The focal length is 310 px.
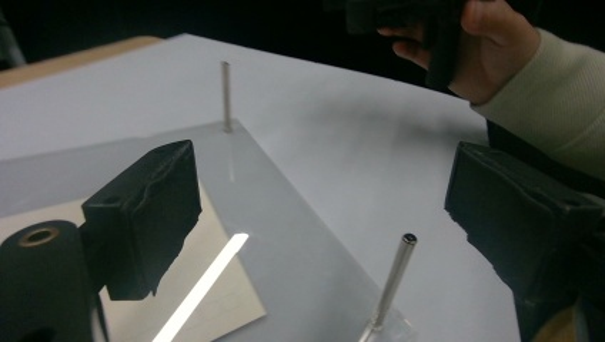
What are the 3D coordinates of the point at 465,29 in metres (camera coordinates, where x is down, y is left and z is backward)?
(-0.108, -0.124, -0.233)

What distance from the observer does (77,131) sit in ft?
0.929

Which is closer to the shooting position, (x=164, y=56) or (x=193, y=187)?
(x=193, y=187)

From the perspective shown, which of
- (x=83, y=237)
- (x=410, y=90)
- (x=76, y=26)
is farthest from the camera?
(x=76, y=26)

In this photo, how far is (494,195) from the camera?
0.261 ft

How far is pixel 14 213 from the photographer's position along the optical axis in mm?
204

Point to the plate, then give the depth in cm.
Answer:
[286,235], 21.2 cm

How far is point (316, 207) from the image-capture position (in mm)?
237

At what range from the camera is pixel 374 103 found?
1.327 feet

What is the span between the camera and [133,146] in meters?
0.275

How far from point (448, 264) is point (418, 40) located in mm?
213

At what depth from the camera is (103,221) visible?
0.204 ft

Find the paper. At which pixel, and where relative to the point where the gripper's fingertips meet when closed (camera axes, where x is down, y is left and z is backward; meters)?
[230, 302], offset (0.077, 0.044, -0.062)

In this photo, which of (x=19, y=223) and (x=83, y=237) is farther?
(x=19, y=223)

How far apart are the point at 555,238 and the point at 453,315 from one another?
0.445ft

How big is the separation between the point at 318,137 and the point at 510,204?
25.2 cm

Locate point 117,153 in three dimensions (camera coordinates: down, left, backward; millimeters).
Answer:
(-16, 159, -264)

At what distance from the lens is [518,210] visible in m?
0.072
